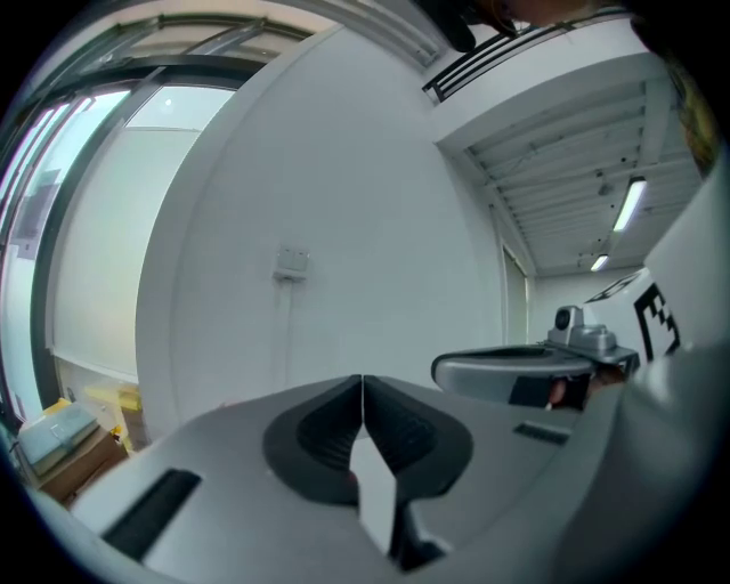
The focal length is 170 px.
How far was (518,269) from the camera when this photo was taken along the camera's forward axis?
3.180m

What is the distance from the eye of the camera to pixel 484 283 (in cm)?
119.8

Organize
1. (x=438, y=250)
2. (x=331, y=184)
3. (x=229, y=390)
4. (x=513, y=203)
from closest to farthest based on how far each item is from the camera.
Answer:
(x=229, y=390) < (x=331, y=184) < (x=438, y=250) < (x=513, y=203)

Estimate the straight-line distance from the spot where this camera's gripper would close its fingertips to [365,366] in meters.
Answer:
0.467

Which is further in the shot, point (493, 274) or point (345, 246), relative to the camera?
point (493, 274)

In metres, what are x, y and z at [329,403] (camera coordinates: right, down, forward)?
(-0.016, 0.051, 0.070)

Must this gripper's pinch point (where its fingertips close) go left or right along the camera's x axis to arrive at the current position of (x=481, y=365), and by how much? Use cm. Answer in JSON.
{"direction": "right", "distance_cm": 6.6}

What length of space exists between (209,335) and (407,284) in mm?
663

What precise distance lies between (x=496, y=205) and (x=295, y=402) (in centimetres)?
257.9

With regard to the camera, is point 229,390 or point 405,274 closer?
point 229,390

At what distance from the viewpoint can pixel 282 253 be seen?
40.4cm

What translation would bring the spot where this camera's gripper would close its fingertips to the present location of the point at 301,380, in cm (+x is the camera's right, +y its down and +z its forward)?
(-17.7, 18.8, 31.3)

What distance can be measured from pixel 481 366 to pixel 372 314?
19.10 inches

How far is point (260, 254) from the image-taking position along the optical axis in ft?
1.303

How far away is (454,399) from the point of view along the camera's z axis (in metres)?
0.063

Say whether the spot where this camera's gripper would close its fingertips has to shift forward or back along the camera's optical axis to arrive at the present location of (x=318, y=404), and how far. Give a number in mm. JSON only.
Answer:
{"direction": "back", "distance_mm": 45}

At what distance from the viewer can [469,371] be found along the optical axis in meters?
0.094

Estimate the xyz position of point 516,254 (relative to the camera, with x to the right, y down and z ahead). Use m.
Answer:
(2.971, -0.723, 2.672)

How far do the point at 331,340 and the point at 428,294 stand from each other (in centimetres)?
48.6

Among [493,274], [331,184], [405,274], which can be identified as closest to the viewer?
[331,184]

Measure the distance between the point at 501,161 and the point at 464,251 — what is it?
1.326 metres

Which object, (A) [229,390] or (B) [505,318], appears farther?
(B) [505,318]

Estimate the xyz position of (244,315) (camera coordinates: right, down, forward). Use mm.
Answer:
(-288, 57, 365)

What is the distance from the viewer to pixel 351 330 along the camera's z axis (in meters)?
0.525

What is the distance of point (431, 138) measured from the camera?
40.35 inches

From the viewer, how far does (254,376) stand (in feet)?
1.179

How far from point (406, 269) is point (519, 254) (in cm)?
372.9
